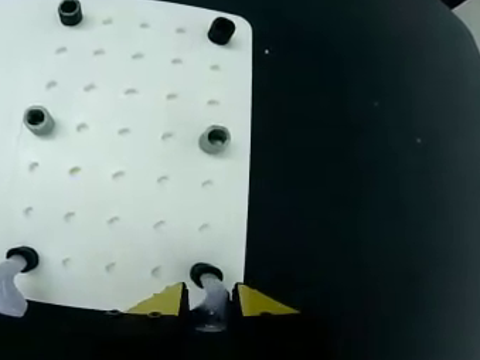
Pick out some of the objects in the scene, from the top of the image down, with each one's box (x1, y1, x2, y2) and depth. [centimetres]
black cylindrical cap: [208, 17, 235, 45]; 14.0 cm
black cylindrical cap: [6, 247, 40, 272]; 10.5 cm
black cylindrical cap: [190, 262, 224, 288]; 12.2 cm

